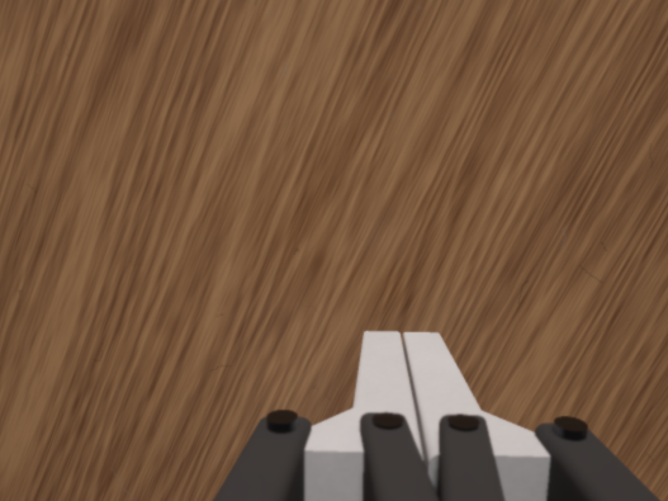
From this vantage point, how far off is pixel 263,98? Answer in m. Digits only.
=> 0.157
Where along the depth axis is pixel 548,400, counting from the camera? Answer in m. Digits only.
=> 0.176
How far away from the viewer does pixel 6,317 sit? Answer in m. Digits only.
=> 0.173
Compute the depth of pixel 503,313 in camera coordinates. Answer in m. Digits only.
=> 0.170
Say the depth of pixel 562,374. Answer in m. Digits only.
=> 0.174
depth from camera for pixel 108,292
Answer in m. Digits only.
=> 0.170
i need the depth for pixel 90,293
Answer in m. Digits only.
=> 0.170
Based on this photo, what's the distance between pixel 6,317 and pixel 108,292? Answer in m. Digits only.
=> 0.030
